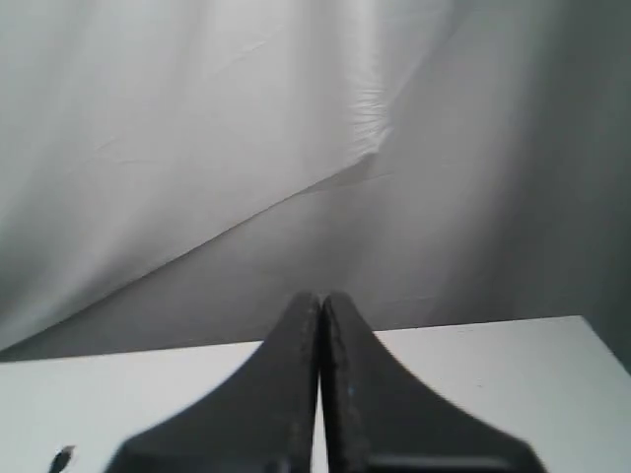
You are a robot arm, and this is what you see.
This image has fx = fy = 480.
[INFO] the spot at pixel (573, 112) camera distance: 71 centimetres
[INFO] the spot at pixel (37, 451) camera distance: 53 centimetres
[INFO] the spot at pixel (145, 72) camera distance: 76 centimetres
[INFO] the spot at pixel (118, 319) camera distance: 96 centimetres
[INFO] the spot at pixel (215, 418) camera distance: 6 centimetres
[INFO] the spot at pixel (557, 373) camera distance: 54 centimetres
